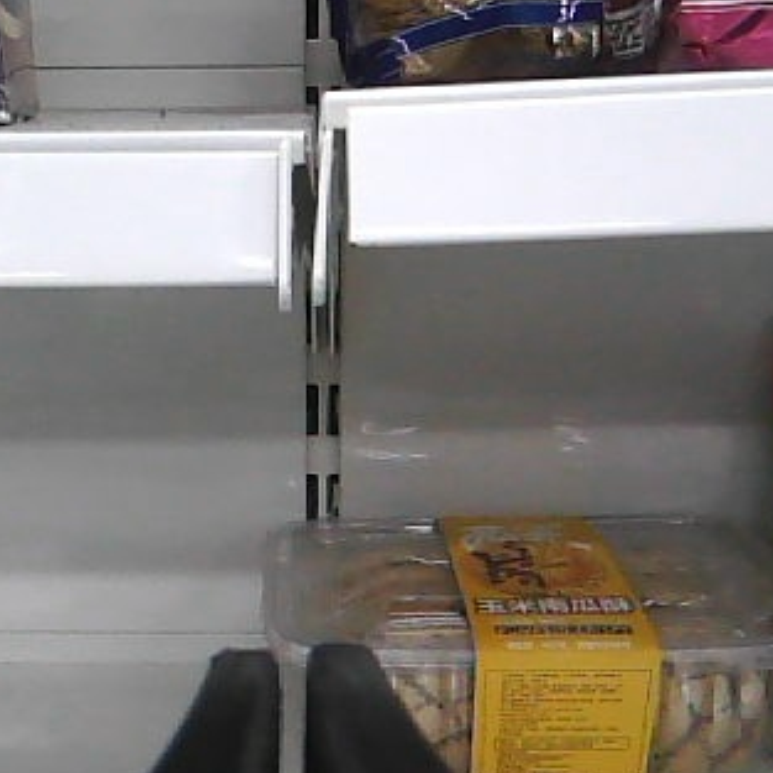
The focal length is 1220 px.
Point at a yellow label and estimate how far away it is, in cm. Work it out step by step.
Location: (564, 633)
Opposite edges: (474, 672), (660, 651)
Size in the image = sqrt((660 - 474)^2 + (672 - 651)^2) = 187 px
Actual size: about 7.4 cm
Depth = focal length * actual size / size in the image = 1220 * 7.4 / 187 = 48.3 cm
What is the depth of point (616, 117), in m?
0.241
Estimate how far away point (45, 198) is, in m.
0.259
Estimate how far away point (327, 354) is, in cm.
62.3
